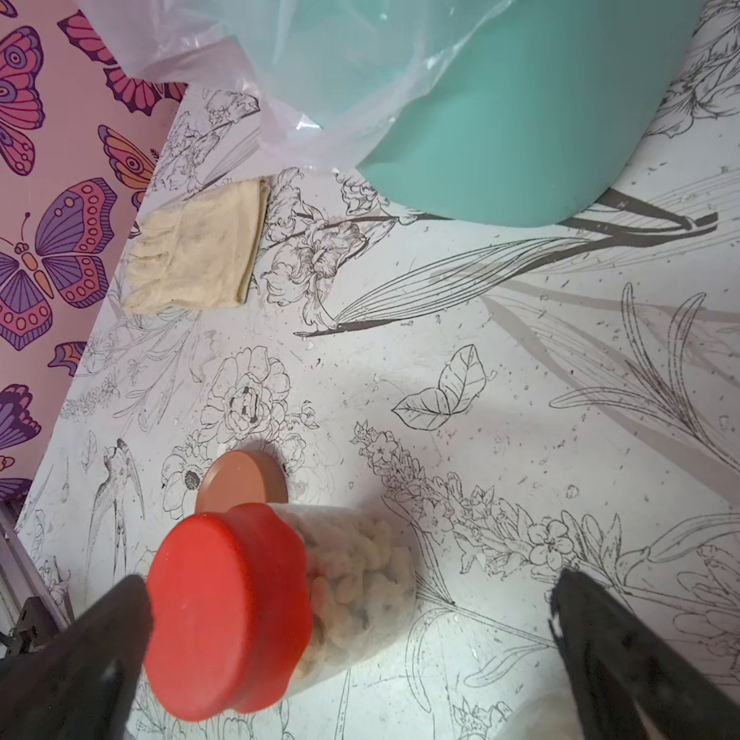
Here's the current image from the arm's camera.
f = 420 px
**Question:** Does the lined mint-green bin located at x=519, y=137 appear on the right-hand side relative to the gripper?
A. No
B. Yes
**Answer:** B. Yes

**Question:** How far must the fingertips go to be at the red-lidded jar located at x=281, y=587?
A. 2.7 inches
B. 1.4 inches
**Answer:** A. 2.7 inches

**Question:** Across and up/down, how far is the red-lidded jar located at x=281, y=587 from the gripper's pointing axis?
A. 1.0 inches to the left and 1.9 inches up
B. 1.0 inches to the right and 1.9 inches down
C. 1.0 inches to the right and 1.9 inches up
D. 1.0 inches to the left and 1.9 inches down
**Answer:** D. 1.0 inches to the left and 1.9 inches down

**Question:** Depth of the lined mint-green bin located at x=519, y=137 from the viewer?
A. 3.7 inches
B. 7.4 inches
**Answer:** B. 7.4 inches

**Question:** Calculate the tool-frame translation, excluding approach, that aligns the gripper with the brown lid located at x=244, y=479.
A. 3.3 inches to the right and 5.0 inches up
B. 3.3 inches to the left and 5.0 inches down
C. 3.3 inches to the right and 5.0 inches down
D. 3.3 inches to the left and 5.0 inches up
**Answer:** B. 3.3 inches to the left and 5.0 inches down

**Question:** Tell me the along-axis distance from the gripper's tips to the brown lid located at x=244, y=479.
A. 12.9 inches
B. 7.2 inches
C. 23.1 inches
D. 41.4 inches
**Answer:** B. 7.2 inches

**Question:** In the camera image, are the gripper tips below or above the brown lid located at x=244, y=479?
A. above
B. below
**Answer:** B. below

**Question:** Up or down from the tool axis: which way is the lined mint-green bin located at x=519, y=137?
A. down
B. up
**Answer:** B. up

